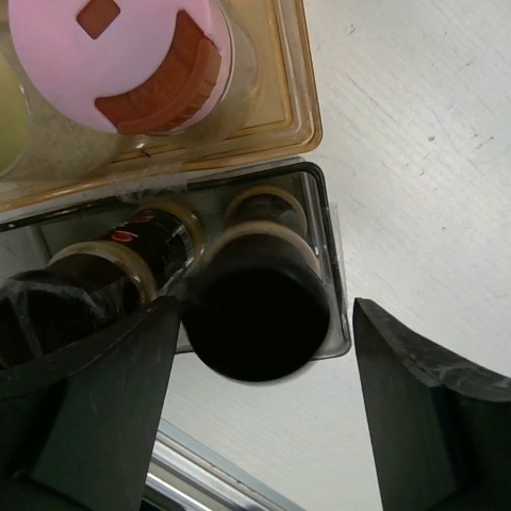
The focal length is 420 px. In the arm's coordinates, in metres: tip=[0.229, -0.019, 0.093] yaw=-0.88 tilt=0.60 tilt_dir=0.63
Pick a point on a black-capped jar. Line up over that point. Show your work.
Black-capped jar: pixel (256, 319)
Spot straight below the gripper: (264, 306)
Offset right in the picture ~ -0.002 m
Offset up in the picture ~ 0.013 m (as if seen from straight overhead; perspective puts the point's pixel below the landing spot)
Picture right, in the arm's axes = (cos(yaw), sin(yaw)) = (cos(-0.88), sin(-0.88)) = (0.637, -0.771)
Picture up, in the arm's axes = (-sin(yaw), cos(yaw)) = (0.771, 0.637)
Move = offset right * picture right + offset up * picture up = -0.002 * (0.637, -0.771) + 0.013 * (0.771, 0.637) = (0.009, 0.010) m
Target = tip + move = (0.229, -0.019) + (0.009, 0.010) = (0.238, -0.009) m
Length of the move = sqrt(0.009**2 + 0.010**2) = 0.013 m
Lined up before moving (within 0.02 m)? 0.013 < 0.02, so yes
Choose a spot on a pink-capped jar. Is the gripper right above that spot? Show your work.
Pink-capped jar: pixel (117, 48)
Spot straight below the gripper: (264, 306)
Offset right in the picture ~ -0.033 m
Offset up in the picture ~ 0.078 m
Picture right, in the arm's axes = (cos(yaw), sin(yaw)) = (cos(-0.88), sin(-0.88)) = (0.637, -0.771)
Picture up, in the arm's axes = (-sin(yaw), cos(yaw)) = (0.771, 0.637)
Move = offset right * picture right + offset up * picture up = -0.033 * (0.637, -0.771) + 0.078 * (0.771, 0.637) = (0.039, 0.075) m
Target = tip + move = (0.229, -0.019) + (0.039, 0.075) = (0.268, 0.056) m
Length of the move = sqrt(0.039**2 + 0.075**2) = 0.085 m
Lined up (within 0.02 m)? 0.085 >= 0.02, so no
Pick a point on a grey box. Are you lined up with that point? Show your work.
Grey box: pixel (327, 229)
Spot straight below the gripper: (264, 306)
Offset right in the picture ~ 0.024 m
Offset up in the picture ~ 0.024 m
Picture right, in the arm's axes = (cos(yaw), sin(yaw)) = (cos(-0.88), sin(-0.88)) = (0.637, -0.771)
Picture up, in the arm's axes = (-sin(yaw), cos(yaw)) = (0.771, 0.637)
Move = offset right * picture right + offset up * picture up = 0.024 * (0.637, -0.771) + 0.024 * (0.771, 0.637) = (0.034, -0.003) m
Target = tip + move = (0.229, -0.019) + (0.034, -0.003) = (0.263, -0.022) m
Length of the move = sqrt(0.034**2 + (-0.003)**2) = 0.034 m
Lined up (within 0.02 m)? 0.034 >= 0.02, so no
